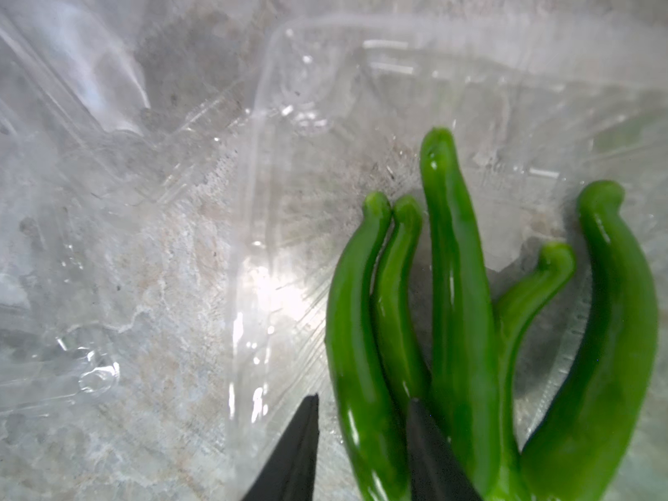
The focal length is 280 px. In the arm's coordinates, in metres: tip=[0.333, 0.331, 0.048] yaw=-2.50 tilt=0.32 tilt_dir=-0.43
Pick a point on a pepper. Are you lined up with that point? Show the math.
Pepper: at (575, 446)
Going straight down, the gripper lands at: (371, 411)
Gap right in the picture ≈ 0.064 m
Gap up in the picture ≈ -0.004 m
Picture right, in the arm's axes = (cos(yaw), sin(yaw)) = (cos(-2.50), sin(-2.50)) = (-0.801, -0.598)
Picture up, in the arm's axes = (-sin(yaw), cos(yaw)) = (0.598, -0.801)
Move = gap right · picture right + gap up · picture up = 0.064 · (-0.801, -0.598) + (-0.004) · (0.598, -0.801) = (-0.054, -0.035) m
New position = tip + move = (0.333, 0.331) + (-0.054, -0.035) = (0.279, 0.296) m
Distance to move = √((-0.054)² + (-0.035)²) = 0.064 m
Lined up (within 0.02 m)? 0.064 ≥ 0.02, so no
